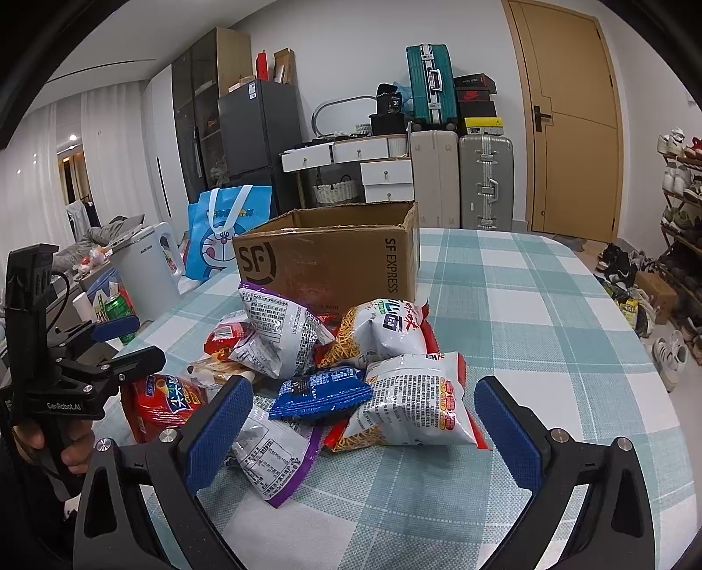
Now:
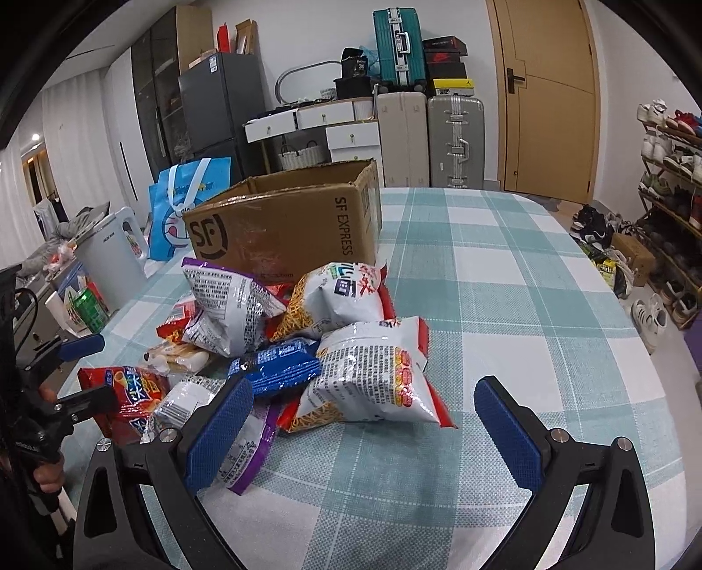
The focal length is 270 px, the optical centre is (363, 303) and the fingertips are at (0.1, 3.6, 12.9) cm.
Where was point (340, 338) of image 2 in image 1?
[390, 367]
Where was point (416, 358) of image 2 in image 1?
[457, 388]
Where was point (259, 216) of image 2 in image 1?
[310, 249]
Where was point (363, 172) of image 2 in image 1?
[408, 215]
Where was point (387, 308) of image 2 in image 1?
[430, 343]
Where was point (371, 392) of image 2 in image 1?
[418, 416]
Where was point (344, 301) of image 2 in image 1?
[392, 335]
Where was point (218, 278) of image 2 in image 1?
[275, 303]
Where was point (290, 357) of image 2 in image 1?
[343, 382]
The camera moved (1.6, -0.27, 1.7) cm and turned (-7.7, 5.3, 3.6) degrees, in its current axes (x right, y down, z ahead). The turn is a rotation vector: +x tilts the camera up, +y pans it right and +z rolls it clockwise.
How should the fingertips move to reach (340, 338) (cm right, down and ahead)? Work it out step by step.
In image 1: (390, 367)
Lens distortion: small
Corrected for the turn = (390, 367) rotated by (7.7, -5.3, -3.6) degrees = (367, 328)
Shift in x = 367 − 340 = 27 px
Pixels from centre = 367 − 363 = 4 px
Depth = (focal length × move right − pixels from centre × move ahead) ÷ shift = (270 × 1.6 − 4 × 1.7) ÷ 27 = (432 − 6.8) ÷ 27 = 425.2 ÷ 27 = 15.7 cm
Right of the camera = (x − centre x) × depth ÷ focal length = (340 − 363) × 15.7 ÷ 270 = -1.3 cm
Down from the camera = (y − centre y) × depth ÷ focal length = (338 − 303) × 15.7 ÷ 270 = 2.0 cm
Offset = (right, down, depth) − fingertips = (-1.3, 2.0, 15.7) − (0.1, 3.6, 12.9) = (-1.4, -1.6, 2.8) cm
Is that point where the fingertips would close? no
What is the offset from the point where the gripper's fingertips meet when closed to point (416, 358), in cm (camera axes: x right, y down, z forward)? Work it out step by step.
In image 1: (457, 388)
Lens distortion: too large to triangulate
Depth by eye ≈ 14.2 cm
Right of the camera = (x − centre x) × depth ÷ focal length = (416 − 363) × 14.2 ÷ 270 = 2.8 cm
Down from the camera = (y − centre y) × depth ÷ focal length = (358 − 303) × 14.2 ÷ 270 = 2.9 cm
Offset = (right, down, depth) − fingertips = (2.8, 2.9, 14.2) − (0.1, 3.6, 12.9) = (2.7, -0.7, 1.3) cm
Is that point where the fingertips would close? maybe
